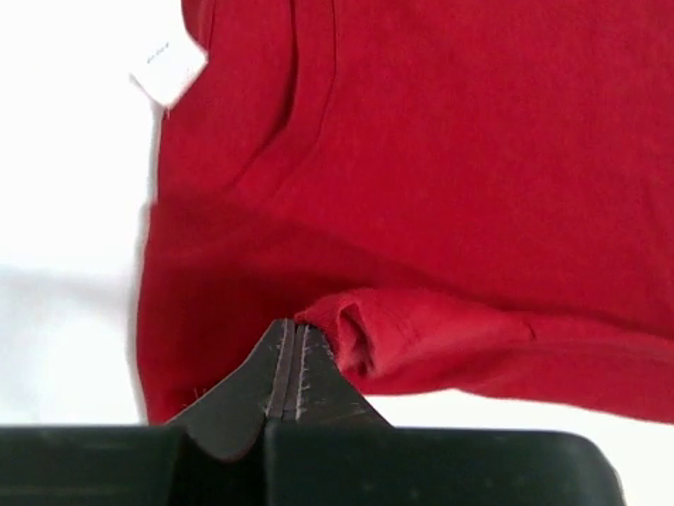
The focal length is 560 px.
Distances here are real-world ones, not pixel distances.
[INFO] dist pixel 140,402 to pixel 394,209: 169 millimeters
[INFO] pixel 394,209 camera distance: 307 millimeters
[INFO] pixel 140,402 depth value: 281 millimeters
